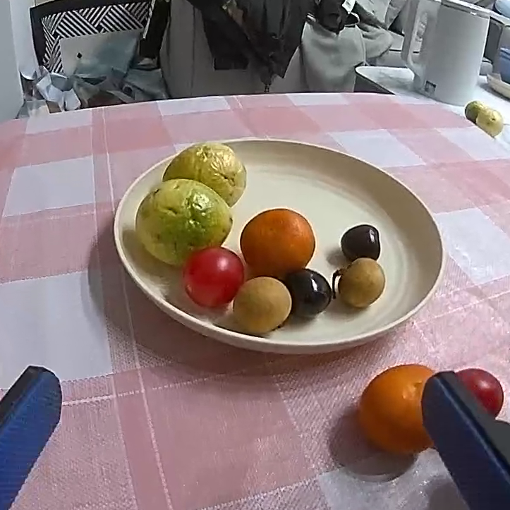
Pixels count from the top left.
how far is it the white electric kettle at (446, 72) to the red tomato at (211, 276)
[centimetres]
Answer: approximately 81.4 cm
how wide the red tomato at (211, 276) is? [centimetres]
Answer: approximately 3.0 cm
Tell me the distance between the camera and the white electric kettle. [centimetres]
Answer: approximately 78.1 cm
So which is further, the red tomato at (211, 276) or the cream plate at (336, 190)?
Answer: the cream plate
